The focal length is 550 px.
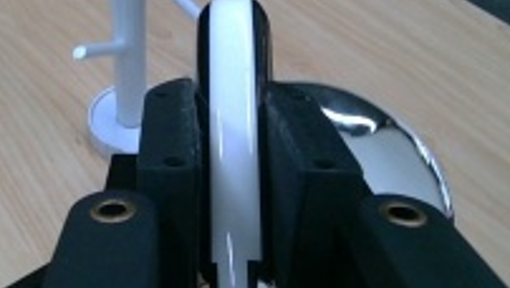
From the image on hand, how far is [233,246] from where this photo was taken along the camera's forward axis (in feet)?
0.297

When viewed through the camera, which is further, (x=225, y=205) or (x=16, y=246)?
(x=16, y=246)

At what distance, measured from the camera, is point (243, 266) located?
9.0 centimetres

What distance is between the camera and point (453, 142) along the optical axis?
1.307 ft

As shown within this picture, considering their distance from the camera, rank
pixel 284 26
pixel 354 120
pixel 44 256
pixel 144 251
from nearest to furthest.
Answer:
pixel 144 251 → pixel 354 120 → pixel 44 256 → pixel 284 26

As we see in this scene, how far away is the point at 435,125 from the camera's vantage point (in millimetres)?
407

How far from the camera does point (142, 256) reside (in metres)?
0.063

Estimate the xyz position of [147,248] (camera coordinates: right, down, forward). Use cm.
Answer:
(-1.3, 1.2, 6.5)

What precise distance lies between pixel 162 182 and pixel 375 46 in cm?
39.7

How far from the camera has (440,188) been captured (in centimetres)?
24.4

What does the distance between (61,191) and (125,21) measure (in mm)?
118

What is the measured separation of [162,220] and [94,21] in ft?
1.265

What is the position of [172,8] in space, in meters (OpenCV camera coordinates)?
(-0.069, -0.113, 0.450)

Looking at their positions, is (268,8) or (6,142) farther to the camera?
(268,8)

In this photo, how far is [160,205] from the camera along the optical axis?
0.256 ft

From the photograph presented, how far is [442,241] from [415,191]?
0.196 metres

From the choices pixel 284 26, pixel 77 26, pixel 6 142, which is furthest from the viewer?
pixel 284 26

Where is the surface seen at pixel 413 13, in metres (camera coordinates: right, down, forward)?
(0.132, -0.111, 0.482)

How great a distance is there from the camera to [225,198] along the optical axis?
9.2cm

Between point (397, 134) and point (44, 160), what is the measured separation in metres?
0.220

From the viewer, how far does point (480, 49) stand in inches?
18.22

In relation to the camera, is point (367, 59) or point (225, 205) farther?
point (367, 59)
